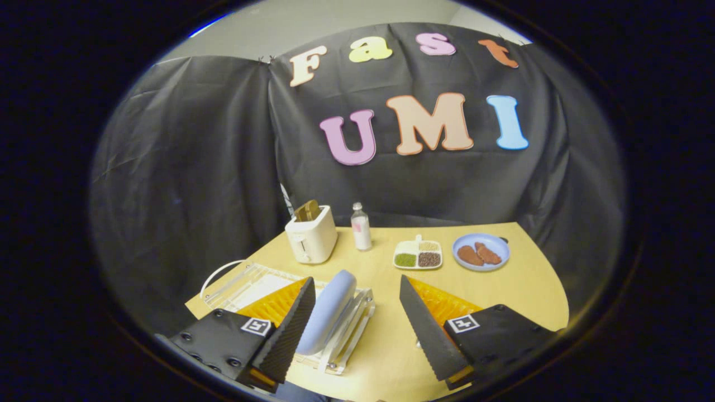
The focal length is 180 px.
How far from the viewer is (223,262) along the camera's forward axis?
0.71 m

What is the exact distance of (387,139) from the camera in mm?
818

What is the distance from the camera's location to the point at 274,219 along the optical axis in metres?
1.04

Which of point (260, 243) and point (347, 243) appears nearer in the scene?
point (347, 243)

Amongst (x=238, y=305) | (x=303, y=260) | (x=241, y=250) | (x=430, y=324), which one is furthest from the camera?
(x=241, y=250)

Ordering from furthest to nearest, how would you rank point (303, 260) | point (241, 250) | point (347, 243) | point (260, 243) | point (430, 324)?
1. point (260, 243)
2. point (241, 250)
3. point (347, 243)
4. point (303, 260)
5. point (430, 324)

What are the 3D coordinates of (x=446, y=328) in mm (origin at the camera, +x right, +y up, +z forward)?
(40, -67, 63)

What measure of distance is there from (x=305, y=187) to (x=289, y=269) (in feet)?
2.00

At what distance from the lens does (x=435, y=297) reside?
100 mm

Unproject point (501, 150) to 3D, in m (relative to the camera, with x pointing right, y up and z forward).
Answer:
(0.646, 0.311, 0.632)

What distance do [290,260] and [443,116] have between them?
3.162ft

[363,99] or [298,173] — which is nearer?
[363,99]

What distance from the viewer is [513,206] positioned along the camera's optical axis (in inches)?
26.21

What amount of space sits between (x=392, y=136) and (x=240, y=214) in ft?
2.99

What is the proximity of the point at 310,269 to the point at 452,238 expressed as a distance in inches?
21.18

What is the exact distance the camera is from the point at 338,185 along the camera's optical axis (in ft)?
3.29

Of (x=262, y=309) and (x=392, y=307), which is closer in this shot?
(x=262, y=309)

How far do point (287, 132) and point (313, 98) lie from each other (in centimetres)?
27.0

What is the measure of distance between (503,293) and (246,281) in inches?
31.35

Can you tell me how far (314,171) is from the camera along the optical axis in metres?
0.99

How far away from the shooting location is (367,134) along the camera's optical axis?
2.737 ft

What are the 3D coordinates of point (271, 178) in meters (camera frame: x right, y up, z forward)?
(-0.550, 0.206, 0.986)

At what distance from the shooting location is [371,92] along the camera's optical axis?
72.4 centimetres
